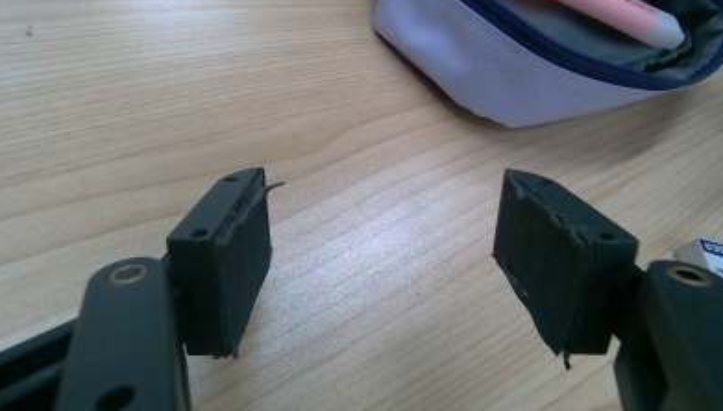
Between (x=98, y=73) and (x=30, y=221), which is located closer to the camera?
(x=30, y=221)

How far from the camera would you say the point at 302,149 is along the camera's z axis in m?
0.150

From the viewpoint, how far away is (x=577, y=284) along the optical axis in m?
0.071

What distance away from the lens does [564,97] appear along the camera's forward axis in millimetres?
160

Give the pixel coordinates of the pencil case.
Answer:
(483, 65)

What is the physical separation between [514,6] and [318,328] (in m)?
0.224

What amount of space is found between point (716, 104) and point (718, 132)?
31 mm

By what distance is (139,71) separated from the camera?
0.150 m

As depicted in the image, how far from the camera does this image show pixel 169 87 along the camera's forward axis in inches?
5.88

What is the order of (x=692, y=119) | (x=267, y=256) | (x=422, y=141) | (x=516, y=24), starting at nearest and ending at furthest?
(x=267, y=256) < (x=516, y=24) < (x=422, y=141) < (x=692, y=119)

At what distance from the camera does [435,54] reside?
17.5 cm

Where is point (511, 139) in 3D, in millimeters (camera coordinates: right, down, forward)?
(68, -30, 183)

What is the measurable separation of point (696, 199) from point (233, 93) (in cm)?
21.9

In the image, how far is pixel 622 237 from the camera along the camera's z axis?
6.9 cm

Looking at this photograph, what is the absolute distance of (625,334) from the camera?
0.225 ft

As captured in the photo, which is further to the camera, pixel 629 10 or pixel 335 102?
pixel 629 10

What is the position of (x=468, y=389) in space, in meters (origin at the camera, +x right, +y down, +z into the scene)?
(0.032, 0.054, 0.118)

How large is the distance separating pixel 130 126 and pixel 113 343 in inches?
4.09
